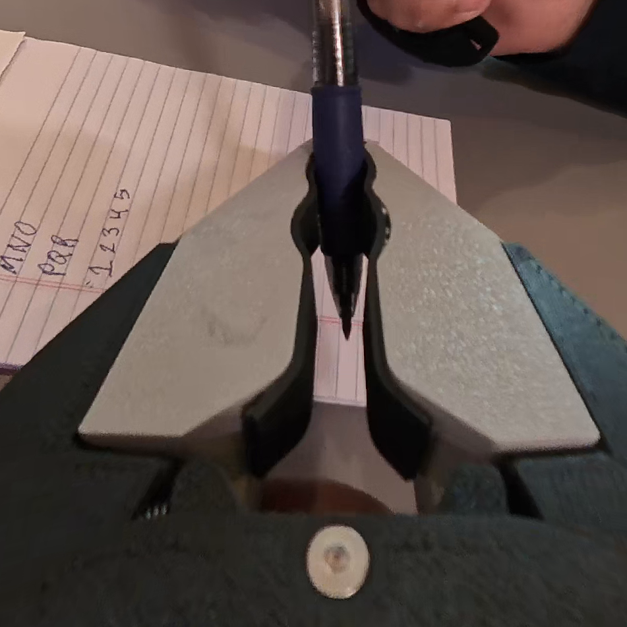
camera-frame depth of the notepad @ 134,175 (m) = 0.19
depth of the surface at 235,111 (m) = 0.21
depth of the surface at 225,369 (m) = 0.08
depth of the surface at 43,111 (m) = 0.20
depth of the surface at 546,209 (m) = 0.22
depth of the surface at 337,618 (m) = 0.05
